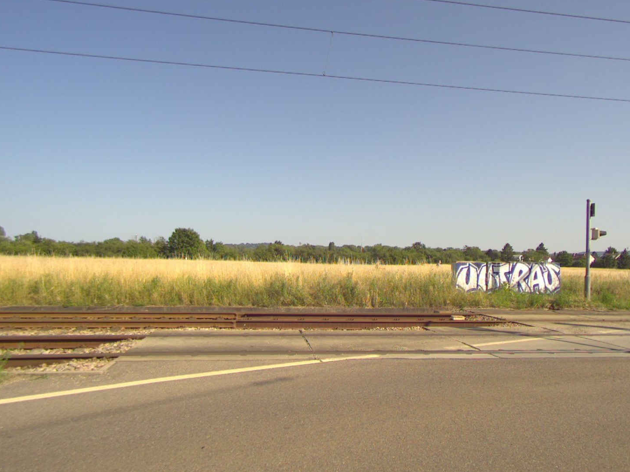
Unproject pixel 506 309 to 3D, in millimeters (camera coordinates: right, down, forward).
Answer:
(5098, 1867, 11386)

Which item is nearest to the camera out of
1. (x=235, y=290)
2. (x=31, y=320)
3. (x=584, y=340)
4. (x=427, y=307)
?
(x=584, y=340)

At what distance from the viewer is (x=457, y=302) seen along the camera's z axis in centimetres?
1247

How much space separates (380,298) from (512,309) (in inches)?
138

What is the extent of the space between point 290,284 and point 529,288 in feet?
25.4

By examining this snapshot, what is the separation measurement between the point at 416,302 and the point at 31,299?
404 inches

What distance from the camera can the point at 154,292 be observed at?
11.6 meters

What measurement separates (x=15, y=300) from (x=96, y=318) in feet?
12.3

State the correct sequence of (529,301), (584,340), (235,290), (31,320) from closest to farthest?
(584,340), (31,320), (235,290), (529,301)

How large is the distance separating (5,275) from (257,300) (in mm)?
6562

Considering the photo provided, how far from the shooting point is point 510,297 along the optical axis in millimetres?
12760

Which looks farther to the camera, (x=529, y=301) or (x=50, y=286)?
(x=529, y=301)

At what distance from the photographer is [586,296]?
1344 cm

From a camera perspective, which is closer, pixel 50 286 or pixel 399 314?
pixel 399 314

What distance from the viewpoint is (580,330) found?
8010 millimetres

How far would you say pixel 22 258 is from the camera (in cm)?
1307

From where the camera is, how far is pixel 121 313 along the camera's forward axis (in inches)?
394

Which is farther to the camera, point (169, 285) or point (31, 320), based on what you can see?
point (169, 285)

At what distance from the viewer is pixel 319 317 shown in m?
9.44

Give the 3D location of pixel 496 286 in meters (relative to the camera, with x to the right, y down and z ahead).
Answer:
(6.04, 1.60, 14.22)

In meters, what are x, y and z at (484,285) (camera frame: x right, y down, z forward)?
(5.93, 1.68, 15.00)

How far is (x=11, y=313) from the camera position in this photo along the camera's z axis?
855cm

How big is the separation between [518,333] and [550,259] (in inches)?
383
